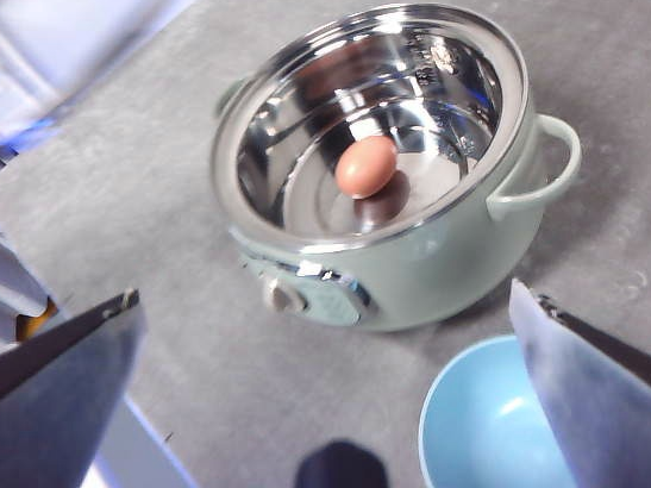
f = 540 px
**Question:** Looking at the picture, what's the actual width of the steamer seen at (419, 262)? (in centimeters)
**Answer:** 23 cm

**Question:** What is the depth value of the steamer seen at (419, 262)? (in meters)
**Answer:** 0.33 m

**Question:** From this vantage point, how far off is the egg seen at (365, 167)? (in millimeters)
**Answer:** 415 mm

